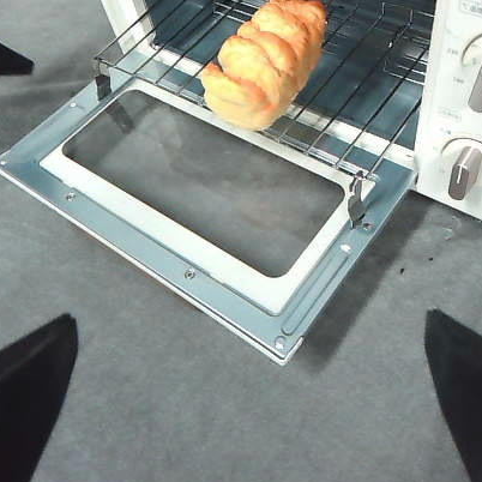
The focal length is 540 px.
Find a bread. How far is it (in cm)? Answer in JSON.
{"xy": [269, 60], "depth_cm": 35.0}
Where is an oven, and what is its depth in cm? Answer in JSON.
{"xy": [474, 28], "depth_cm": 26.4}
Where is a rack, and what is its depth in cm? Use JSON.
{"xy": [356, 106], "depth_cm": 44.0}
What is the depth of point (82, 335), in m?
0.38
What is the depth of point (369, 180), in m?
0.38
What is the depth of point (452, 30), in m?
0.27
